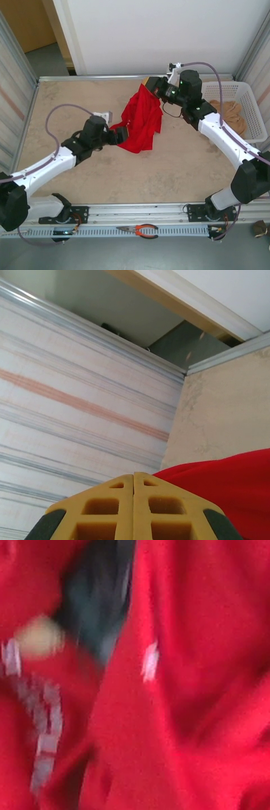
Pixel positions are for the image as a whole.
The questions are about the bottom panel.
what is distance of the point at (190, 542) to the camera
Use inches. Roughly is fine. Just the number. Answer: 6
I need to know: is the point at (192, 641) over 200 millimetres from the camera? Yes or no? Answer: no
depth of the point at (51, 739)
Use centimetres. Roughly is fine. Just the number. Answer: 22
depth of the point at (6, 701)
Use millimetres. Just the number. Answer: 219
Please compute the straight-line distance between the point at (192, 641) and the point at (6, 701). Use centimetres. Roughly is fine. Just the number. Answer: 10
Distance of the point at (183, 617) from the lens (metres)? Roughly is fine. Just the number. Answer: 0.15
